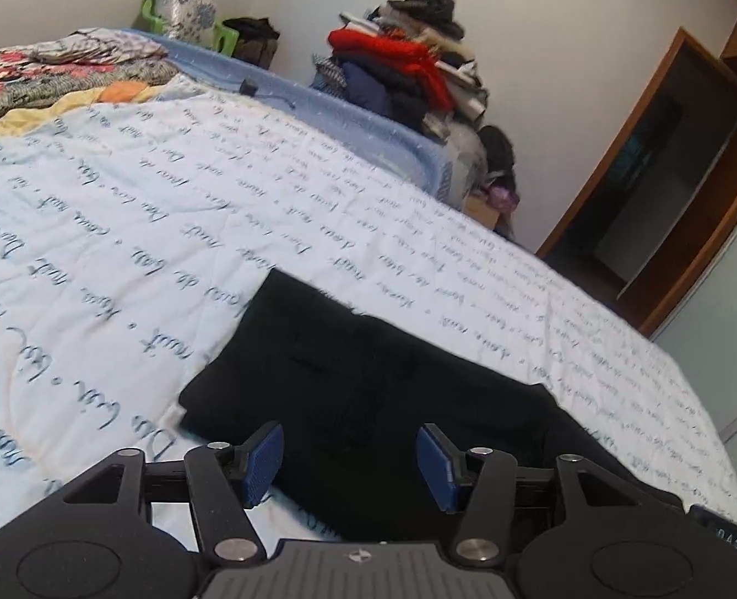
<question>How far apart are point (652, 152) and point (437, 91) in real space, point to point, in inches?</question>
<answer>102.2 inches.</answer>
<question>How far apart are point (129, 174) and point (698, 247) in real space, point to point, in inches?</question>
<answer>97.4 inches.</answer>
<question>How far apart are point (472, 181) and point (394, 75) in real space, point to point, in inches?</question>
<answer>28.2 inches.</answer>
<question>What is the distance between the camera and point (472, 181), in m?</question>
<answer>2.112 metres.</answer>
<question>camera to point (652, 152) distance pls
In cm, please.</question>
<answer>298.4 centimetres.</answer>
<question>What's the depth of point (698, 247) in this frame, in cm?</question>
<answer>171.6 centimetres.</answer>
